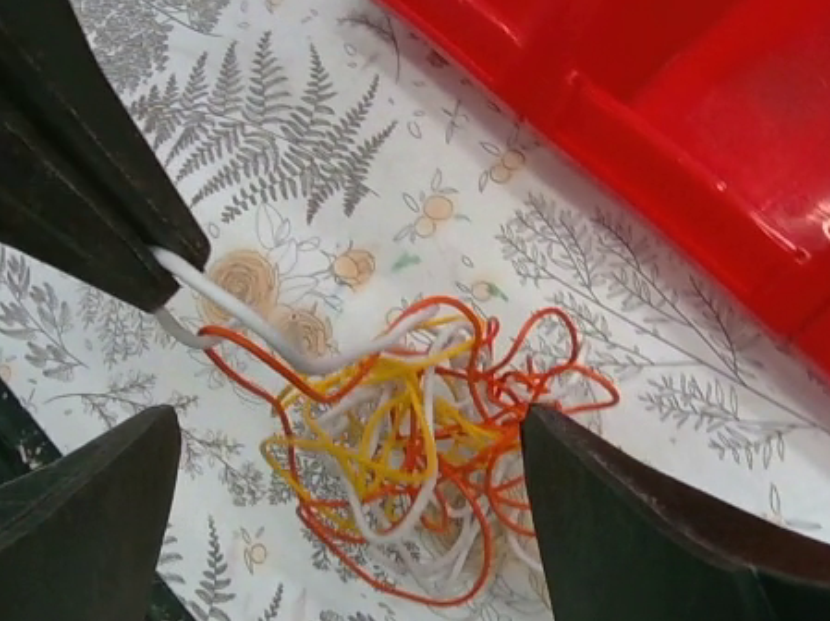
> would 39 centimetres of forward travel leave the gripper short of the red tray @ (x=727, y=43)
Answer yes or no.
no
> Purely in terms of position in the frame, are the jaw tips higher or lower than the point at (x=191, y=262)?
lower
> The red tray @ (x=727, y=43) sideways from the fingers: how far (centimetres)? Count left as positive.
-14.6
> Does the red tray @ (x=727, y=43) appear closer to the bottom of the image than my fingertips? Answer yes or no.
no
